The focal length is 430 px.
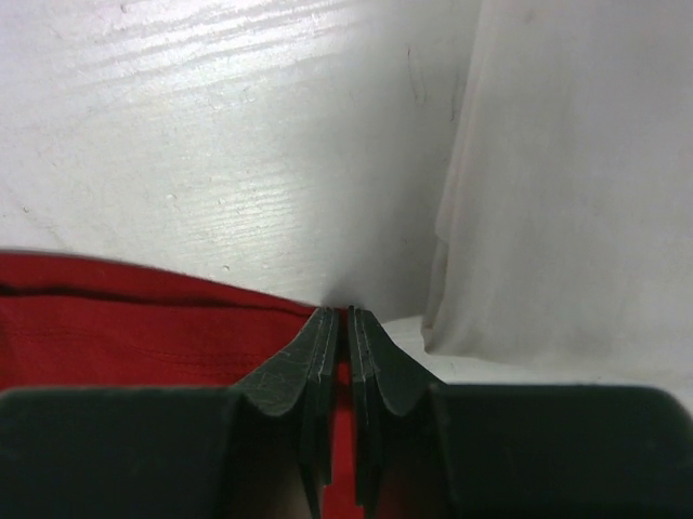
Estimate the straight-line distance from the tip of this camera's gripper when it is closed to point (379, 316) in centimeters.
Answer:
1.5

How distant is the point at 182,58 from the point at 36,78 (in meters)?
0.04

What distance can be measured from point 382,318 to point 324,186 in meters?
0.05

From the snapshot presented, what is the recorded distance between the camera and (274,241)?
13.6 cm

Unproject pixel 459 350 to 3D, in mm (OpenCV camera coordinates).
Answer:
(40, 32, 147)

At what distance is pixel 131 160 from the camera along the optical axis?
123mm

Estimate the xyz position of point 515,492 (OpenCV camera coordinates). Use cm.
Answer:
(1.2, 1.6, 2.9)

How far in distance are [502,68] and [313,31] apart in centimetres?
4.7

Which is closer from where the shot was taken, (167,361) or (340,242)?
(340,242)

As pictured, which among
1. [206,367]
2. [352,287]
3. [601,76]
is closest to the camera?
[601,76]

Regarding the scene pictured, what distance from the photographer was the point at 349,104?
0.365 feet

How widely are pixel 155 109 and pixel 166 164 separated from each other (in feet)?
0.05

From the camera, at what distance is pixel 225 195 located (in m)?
0.13

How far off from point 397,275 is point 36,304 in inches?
5.28

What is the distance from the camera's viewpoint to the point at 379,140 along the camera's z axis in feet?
0.38

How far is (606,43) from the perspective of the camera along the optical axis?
0.10 meters

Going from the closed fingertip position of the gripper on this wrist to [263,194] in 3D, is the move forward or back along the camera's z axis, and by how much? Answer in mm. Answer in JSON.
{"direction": "back", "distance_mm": 22}

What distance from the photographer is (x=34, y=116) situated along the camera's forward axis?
0.385 ft

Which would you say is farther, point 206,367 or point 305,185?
point 206,367

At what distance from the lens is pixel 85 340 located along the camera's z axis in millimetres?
167

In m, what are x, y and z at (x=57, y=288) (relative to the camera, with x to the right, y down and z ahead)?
(-0.103, 0.011, 0.152)

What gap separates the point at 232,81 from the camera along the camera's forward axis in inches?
4.32

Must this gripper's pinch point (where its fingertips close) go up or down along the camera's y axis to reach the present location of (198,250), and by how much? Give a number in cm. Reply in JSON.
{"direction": "up", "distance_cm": 2.1}

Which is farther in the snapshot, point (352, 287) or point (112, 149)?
point (352, 287)

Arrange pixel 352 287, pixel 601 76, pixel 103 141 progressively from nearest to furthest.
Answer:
pixel 601 76
pixel 103 141
pixel 352 287

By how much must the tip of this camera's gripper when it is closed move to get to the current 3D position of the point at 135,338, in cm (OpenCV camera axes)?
(-7.7, 1.3, 1.4)

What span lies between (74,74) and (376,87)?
0.260ft
